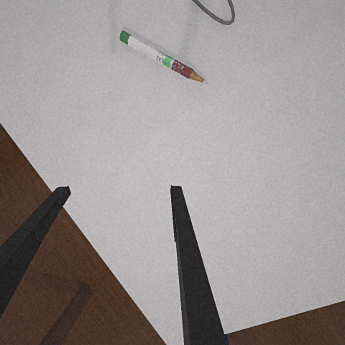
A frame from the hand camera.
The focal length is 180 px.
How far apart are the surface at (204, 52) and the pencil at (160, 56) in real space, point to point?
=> roughly 5.0 centimeters
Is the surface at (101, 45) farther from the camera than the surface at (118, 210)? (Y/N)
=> N
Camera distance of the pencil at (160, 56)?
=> Roughly 20.0 centimeters.
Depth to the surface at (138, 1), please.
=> Somewhere near 19.8 centimeters.
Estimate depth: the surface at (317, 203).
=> 22.9 centimeters from the camera.
